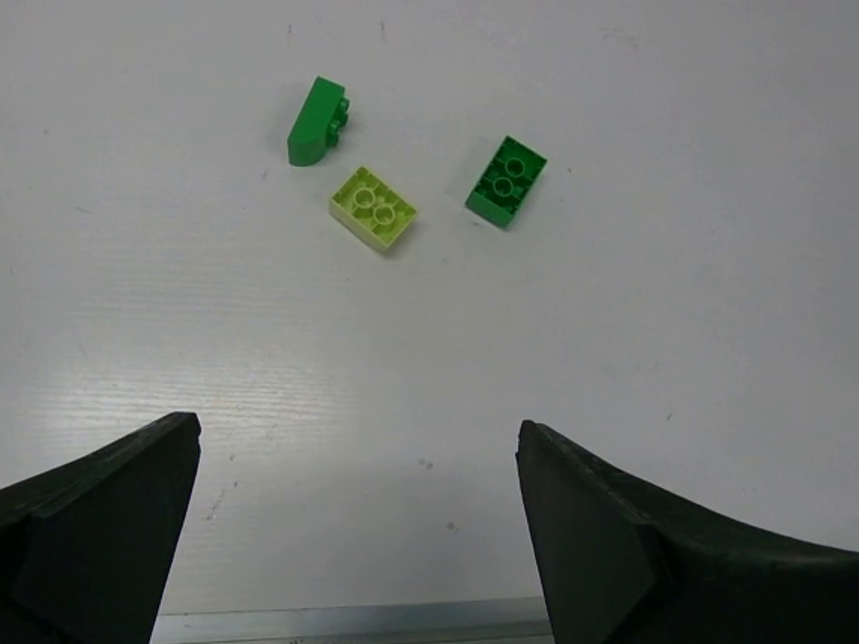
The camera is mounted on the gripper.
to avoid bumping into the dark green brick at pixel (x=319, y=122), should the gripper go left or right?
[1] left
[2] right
[2]
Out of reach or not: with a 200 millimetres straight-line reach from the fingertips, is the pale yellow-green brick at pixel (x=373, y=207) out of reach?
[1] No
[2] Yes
[2]
